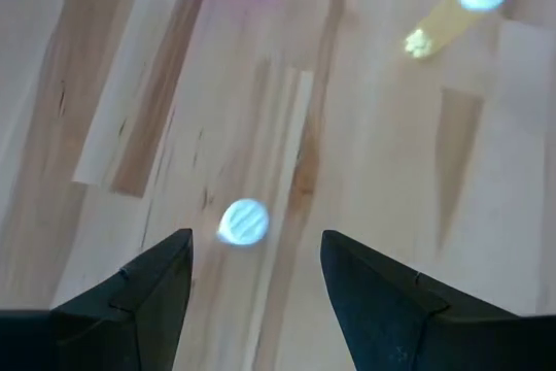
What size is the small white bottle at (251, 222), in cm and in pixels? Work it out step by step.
True size ≈ 2.0 cm
Edge pixels: (219, 222), (269, 222)
Size in pixels = 269 - 219 = 50 px
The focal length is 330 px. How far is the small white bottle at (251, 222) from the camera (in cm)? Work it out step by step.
Depth = focal length * true size / size in pixels = 330 * 2.0 / 50 = 13.2 cm
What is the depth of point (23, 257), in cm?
19.5
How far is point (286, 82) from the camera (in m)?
0.229
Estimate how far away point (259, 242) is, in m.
0.209
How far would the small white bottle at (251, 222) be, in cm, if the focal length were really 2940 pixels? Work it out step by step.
Depth = focal length * true size / size in pixels = 2940 * 2.0 / 50 = 117.6 cm
